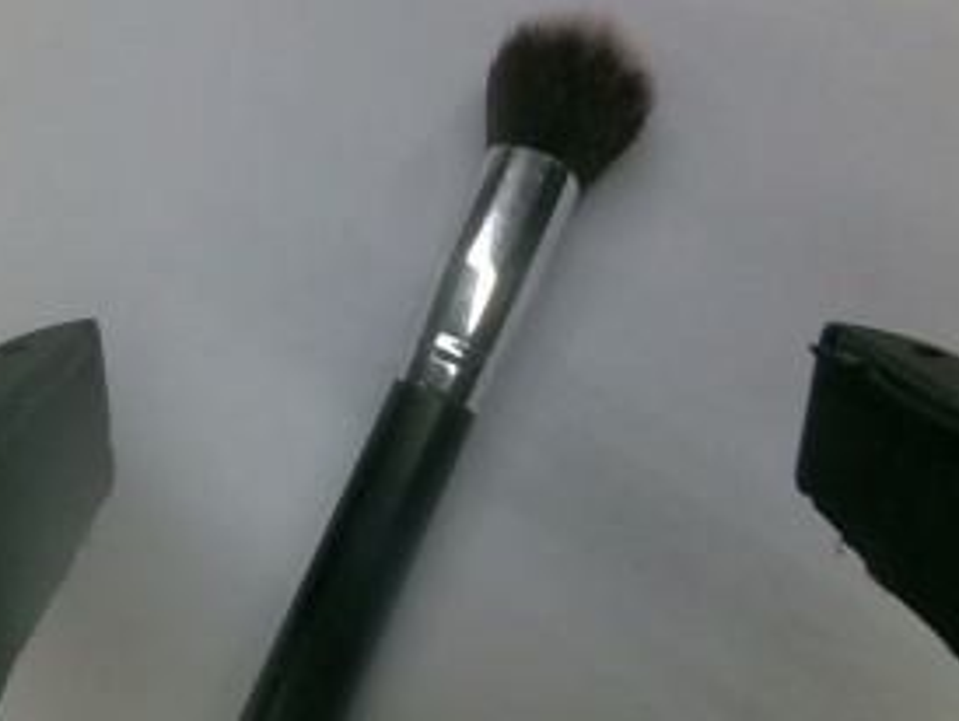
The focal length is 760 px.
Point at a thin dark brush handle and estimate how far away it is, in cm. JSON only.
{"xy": [383, 516], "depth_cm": 13.2}
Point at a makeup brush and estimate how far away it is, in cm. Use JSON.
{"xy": [568, 75], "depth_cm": 14.6}
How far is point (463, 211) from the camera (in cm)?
16.5
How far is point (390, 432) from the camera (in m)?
0.137
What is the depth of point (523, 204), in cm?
14.4
